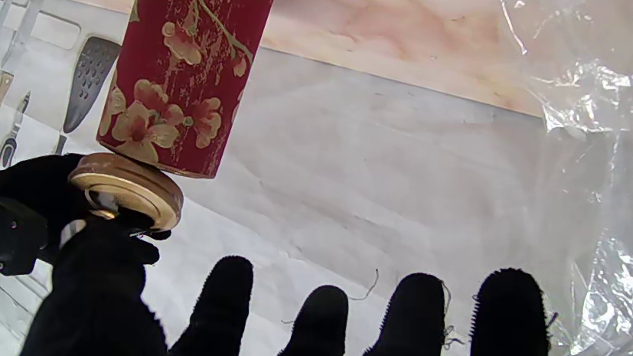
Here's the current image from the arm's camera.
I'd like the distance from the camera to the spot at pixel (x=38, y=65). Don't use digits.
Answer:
sixty-seven centimetres
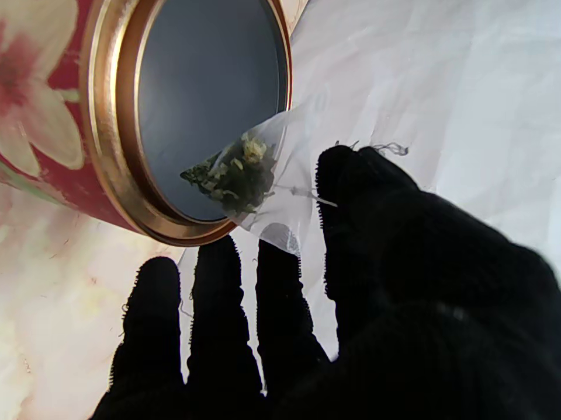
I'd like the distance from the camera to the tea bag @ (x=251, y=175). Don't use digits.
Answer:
ten centimetres
